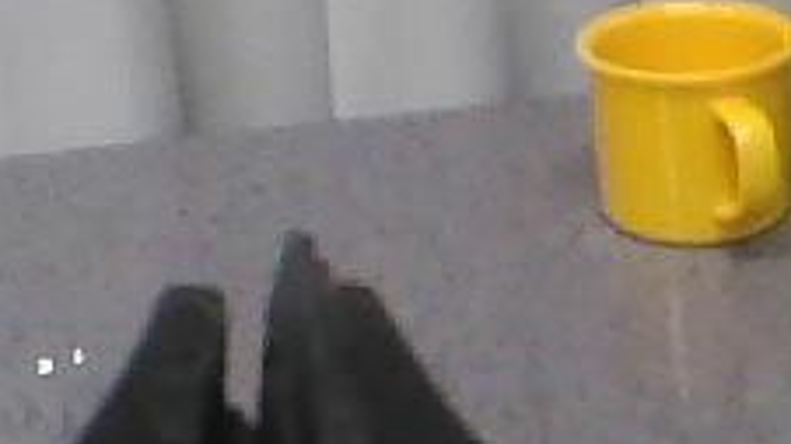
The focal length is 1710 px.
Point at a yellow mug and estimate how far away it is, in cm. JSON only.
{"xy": [687, 75], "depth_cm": 63.7}
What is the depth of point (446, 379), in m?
0.543
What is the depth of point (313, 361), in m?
0.107
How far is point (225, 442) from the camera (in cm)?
10.8
